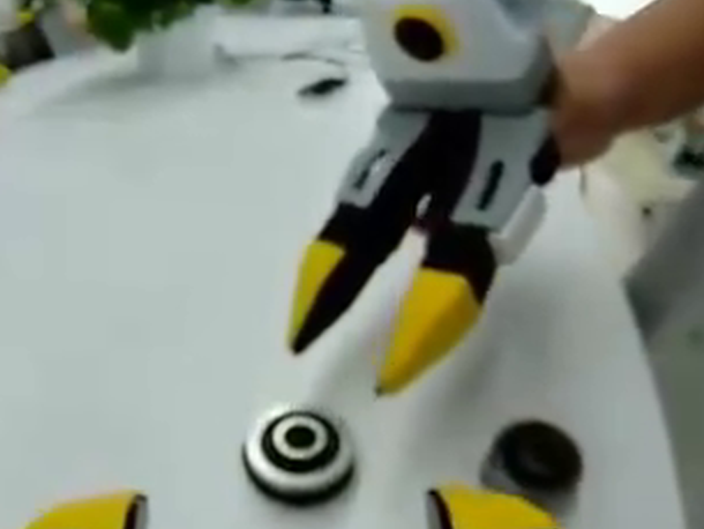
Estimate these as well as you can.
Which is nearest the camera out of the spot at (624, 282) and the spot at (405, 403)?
The spot at (405, 403).

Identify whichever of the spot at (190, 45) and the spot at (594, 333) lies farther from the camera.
The spot at (190, 45).

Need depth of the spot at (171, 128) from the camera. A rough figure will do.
21 in.

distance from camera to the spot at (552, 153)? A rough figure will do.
8 in.

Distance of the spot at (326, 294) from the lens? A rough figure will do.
8 in.

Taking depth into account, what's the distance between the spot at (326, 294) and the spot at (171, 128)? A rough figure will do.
17 in.

